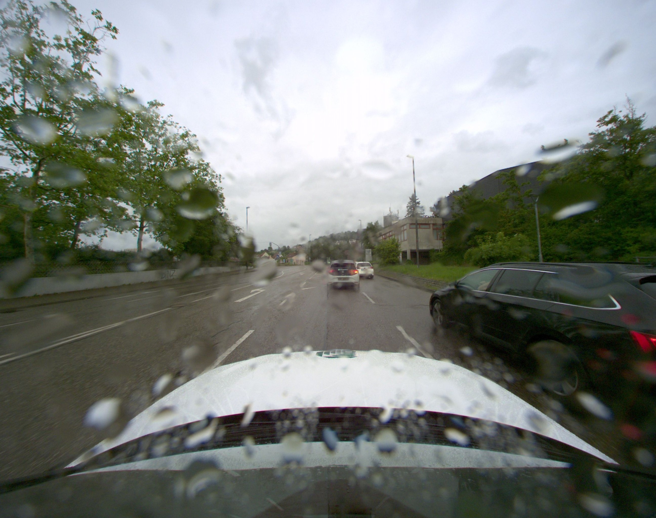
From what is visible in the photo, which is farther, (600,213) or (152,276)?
(152,276)

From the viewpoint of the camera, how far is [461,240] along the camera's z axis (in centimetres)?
2551

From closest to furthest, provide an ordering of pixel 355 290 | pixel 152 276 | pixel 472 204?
pixel 355 290
pixel 152 276
pixel 472 204

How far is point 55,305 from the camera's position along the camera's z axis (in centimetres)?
1023

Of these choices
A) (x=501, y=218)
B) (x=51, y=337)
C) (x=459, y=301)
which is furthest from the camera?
(x=501, y=218)

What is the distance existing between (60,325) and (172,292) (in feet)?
22.6

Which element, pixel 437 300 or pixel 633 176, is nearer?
pixel 437 300

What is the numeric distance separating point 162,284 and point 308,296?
13.9m

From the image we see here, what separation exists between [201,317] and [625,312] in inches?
306

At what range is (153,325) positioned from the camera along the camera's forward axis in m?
5.93

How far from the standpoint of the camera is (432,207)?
65881 mm

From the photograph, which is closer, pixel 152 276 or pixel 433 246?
pixel 152 276

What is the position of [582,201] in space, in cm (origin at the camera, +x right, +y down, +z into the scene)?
(1805, -402, 1773)

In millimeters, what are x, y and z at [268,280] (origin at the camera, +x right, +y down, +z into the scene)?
(-5010, 1796, 19298)

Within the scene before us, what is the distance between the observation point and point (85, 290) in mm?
14290

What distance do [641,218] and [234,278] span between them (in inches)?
1165

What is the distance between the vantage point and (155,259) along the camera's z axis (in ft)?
79.2

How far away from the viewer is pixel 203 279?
22.2 m

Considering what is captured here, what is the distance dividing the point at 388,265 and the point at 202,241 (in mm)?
20077

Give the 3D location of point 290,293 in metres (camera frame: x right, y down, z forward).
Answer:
(-1.94, 1.65, 11.39)

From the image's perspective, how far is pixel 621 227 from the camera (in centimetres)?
1531

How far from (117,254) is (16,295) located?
12.5 metres

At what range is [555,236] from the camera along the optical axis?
1666cm
